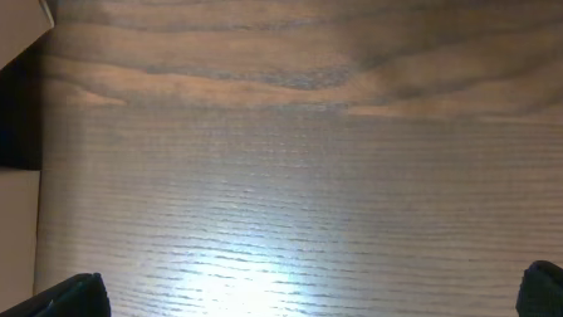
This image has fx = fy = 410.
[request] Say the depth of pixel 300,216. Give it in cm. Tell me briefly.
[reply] The depth of pixel 300,216 is 24.2cm.
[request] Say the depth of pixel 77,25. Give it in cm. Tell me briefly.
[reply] The depth of pixel 77,25 is 26.9cm.
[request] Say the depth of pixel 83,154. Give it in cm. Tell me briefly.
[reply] The depth of pixel 83,154 is 27.2cm.
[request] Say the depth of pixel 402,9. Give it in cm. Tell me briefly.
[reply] The depth of pixel 402,9 is 22.4cm.
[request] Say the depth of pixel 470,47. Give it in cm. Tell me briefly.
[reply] The depth of pixel 470,47 is 21.6cm.
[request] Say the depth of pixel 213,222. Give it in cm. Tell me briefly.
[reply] The depth of pixel 213,222 is 25.5cm.
